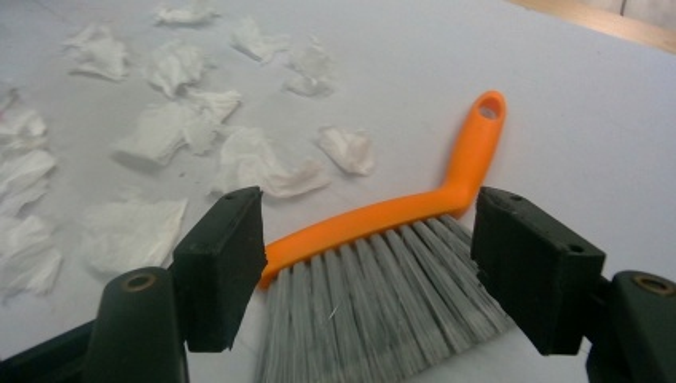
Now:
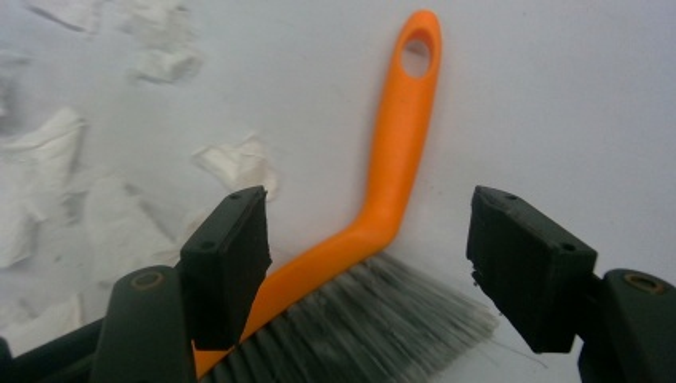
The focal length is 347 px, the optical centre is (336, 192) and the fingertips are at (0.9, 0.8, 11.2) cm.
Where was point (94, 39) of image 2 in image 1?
[265, 66]
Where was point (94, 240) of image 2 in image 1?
[224, 162]
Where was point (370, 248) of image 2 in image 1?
[450, 206]
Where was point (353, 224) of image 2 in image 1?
[435, 190]
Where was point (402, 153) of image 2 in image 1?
[477, 157]
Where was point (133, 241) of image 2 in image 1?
[255, 167]
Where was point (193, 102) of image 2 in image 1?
[322, 108]
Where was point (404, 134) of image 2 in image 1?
[479, 146]
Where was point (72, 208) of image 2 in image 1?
[214, 141]
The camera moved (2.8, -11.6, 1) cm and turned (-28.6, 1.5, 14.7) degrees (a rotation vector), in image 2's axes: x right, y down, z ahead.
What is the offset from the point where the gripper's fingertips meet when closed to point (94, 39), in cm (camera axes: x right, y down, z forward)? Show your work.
Same point in image 1: (265, 66)
Lens distortion: small
With the camera's turn undone = (265, 66) rotated by (28.6, -1.5, -14.7) degrees = (155, -162)
Parallax in y = -162 - 39 = -201 px
Pixels from centre = -162 - 192 = -354 px
Depth = (focal length * move down - pixels from centre * move ahead) / parallax = (347 * (-11.6) - (-354) * 1) / (-201) = (-4025.2 - (-354)) / (-201) = -3671.2 / (-201) = 18.3 cm
Right of the camera: about -12.9 cm
Down from the camera: about -8.2 cm
Offset = (right, down, depth) - fingertips = (-12.9, -8.2, 18.3) - (0.9, 0.8, 11.2) = (-13.8, -9.0, 7.1) cm
Between the fingers? no
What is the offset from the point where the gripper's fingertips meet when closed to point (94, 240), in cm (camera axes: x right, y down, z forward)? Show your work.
Same point in image 1: (224, 162)
Lens distortion: small
With the camera's turn undone = (224, 162) rotated by (28.6, -1.5, -14.7) degrees = (164, 3)
Parallax in y = 3 - 240 = -237 px
Pixels from centre = 3 - 192 = -189 px
Depth = (focal length * move down - pixels from centre * move ahead) / parallax = (347 * (-11.6) - (-189) * 1) / (-237) = (-4025.2 - (-189)) / (-237) = -3836.2 / (-237) = 16.2 cm
Right of the camera = (x - centre x) * depth / focal length = (94 - 336) * 16.2 / 347 = -11.3 cm
Down from the camera = (y - centre y) * depth / focal length = (240 - 192) * 16.2 / 347 = 2.2 cm
Offset = (right, down, depth) - fingertips = (-11.3, 2.2, 16.2) - (0.9, 0.8, 11.2) = (-12.2, 1.4, 5.0) cm
Between the fingers? no
